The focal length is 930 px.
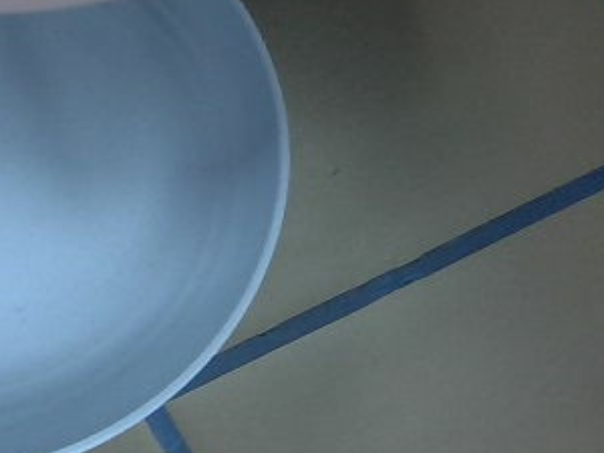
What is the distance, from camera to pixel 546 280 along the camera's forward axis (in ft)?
1.332

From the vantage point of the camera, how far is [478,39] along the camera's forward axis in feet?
1.206

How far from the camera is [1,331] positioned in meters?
0.278

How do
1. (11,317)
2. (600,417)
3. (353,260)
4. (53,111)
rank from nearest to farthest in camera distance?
(11,317), (53,111), (353,260), (600,417)

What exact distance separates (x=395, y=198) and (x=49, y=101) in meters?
0.148

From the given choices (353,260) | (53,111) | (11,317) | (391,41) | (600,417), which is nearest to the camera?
(11,317)

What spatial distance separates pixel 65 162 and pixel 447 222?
0.164 meters

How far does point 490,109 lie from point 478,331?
0.314ft

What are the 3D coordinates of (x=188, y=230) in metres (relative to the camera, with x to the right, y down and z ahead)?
(-0.036, 0.001, 0.291)

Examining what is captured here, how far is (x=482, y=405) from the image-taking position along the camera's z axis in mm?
419

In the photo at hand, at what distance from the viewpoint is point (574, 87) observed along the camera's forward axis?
0.382 m

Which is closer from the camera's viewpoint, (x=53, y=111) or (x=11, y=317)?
(x=11, y=317)

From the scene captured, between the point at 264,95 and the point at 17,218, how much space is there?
8.9cm

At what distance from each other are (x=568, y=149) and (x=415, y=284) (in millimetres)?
83

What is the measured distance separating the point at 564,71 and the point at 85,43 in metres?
0.191

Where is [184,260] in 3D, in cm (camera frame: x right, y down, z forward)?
(-3.6, 1.1, 28.7)

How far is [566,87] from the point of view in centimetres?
38.1

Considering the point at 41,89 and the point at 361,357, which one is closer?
the point at 41,89

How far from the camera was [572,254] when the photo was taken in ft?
1.327

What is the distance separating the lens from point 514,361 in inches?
16.35

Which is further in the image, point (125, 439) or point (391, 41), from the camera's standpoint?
point (125, 439)

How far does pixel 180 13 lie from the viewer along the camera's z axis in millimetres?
301

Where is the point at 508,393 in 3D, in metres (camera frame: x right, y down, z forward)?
(0.089, 0.073, 0.420)
